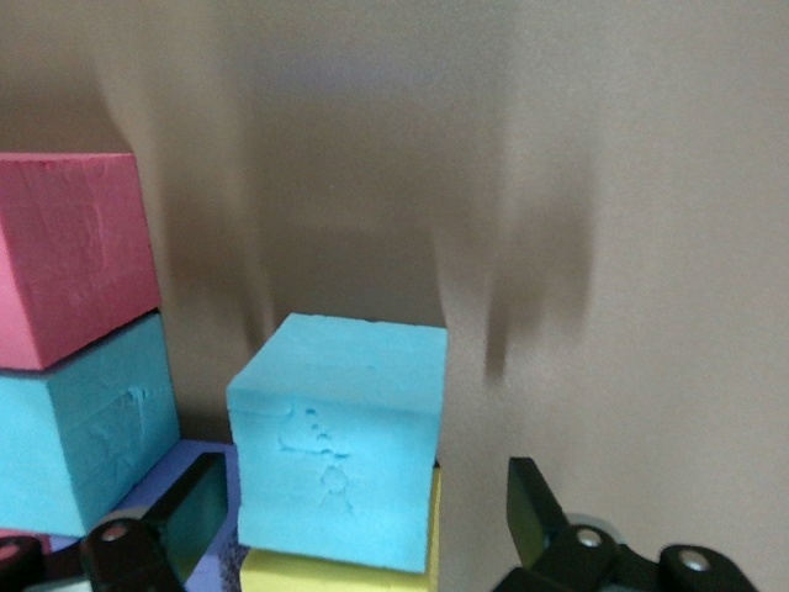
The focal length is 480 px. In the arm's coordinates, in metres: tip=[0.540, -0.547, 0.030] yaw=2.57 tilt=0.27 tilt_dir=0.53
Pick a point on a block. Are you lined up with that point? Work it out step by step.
Block: at (339, 450)
Going straight down, the gripper lands at: (368, 481)
Offset right in the image ≈ -0.003 m
Offset up in the image ≈ 0.029 m
Image right, in the arm's axes = (cos(yaw), sin(yaw)) = (cos(2.57), sin(2.57)) = (-0.841, 0.541)
Image up, in the arm's axes = (-sin(yaw), cos(yaw)) = (-0.541, -0.841)
Move = offset right × image right + offset up × image up = -0.003 × (-0.841, 0.541) + 0.029 × (-0.541, -0.841) = (-0.013, -0.026) m
Target = tip + move = (0.540, -0.547) + (-0.013, -0.026) = (0.527, -0.573) m
Length of the move = √((-0.013)² + (-0.026)²) = 0.029 m
Lined up (within 0.02 m)? 0.029 ≥ 0.02, so no
